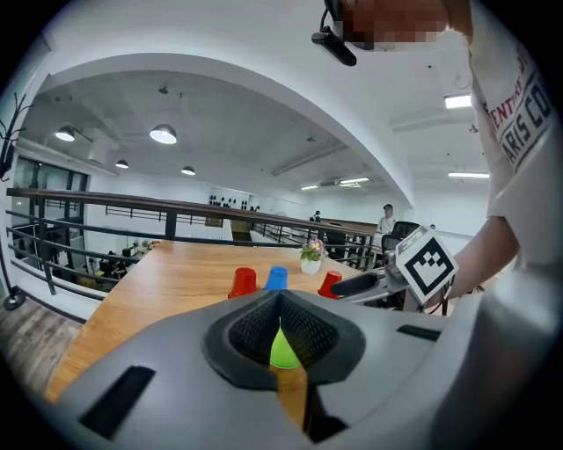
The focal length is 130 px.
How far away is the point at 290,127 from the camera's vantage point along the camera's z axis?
9.787 ft

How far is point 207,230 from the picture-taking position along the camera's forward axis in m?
5.497

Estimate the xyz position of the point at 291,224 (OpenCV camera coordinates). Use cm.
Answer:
(10.9, -1.5, 109.6)

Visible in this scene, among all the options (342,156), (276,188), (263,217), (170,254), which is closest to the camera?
(170,254)

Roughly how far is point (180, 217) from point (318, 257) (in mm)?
6395

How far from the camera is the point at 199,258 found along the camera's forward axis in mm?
483

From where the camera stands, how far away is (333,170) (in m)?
4.966

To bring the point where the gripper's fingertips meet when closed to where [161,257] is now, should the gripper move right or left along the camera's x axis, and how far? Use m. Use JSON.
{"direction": "left", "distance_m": 0.441}

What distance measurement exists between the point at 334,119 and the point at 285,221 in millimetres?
1245

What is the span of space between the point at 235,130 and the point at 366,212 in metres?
5.683

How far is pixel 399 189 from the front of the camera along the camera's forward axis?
2437 mm

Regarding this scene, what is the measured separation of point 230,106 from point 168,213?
10.576 ft

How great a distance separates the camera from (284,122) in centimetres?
285.4

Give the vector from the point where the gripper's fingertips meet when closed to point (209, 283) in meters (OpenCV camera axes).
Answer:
(-0.203, 0.109, 0.227)

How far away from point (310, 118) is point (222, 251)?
5.145 feet

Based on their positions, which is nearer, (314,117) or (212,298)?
(212,298)

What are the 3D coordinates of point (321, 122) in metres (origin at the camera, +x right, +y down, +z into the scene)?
(0.484, -1.171, 1.231)

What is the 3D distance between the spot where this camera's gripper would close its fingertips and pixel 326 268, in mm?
621

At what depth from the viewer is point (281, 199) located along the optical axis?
624.5cm

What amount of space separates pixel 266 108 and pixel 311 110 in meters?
2.081

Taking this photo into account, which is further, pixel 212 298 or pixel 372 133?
pixel 372 133

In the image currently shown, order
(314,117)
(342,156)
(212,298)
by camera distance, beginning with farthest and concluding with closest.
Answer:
(342,156)
(314,117)
(212,298)

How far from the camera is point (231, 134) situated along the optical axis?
3547mm

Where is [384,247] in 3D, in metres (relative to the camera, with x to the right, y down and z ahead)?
(1.312, 0.260, 1.373)

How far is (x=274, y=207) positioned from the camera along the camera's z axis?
20.102ft

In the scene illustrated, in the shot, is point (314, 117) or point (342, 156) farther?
point (342, 156)

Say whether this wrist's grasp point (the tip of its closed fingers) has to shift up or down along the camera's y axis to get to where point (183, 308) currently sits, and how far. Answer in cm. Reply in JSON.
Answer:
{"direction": "down", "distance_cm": 11.8}
